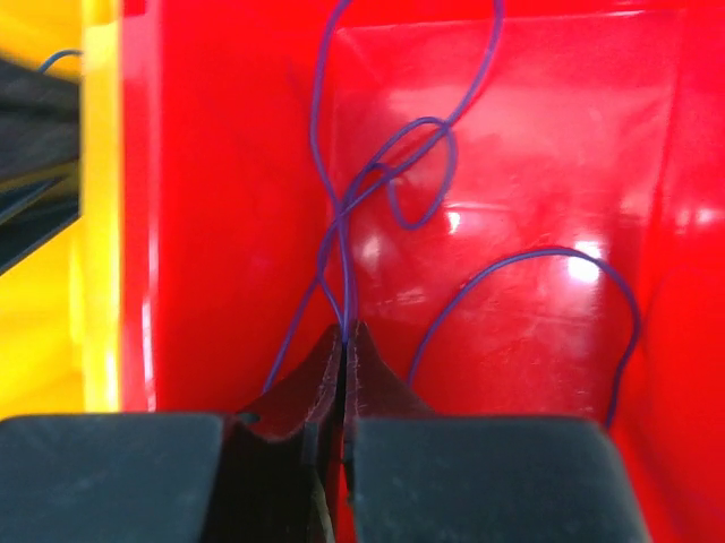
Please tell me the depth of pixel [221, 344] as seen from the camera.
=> roughly 10.6 cm
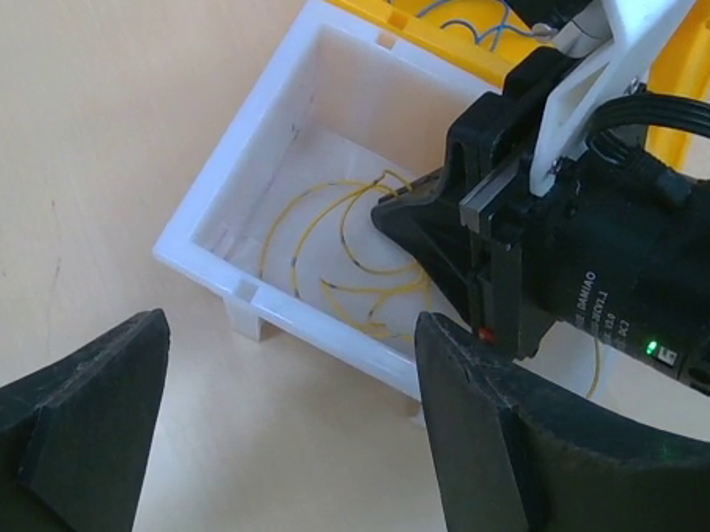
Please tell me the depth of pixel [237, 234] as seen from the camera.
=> roughly 27.1 cm
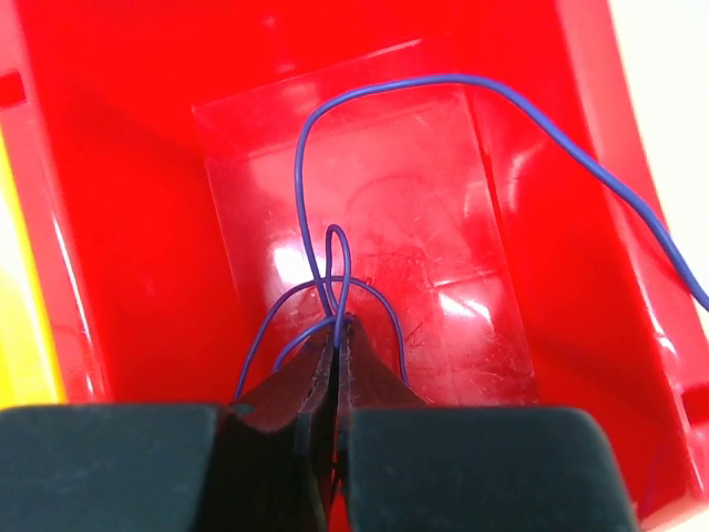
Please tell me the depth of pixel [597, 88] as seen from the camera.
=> roughly 10.4 cm
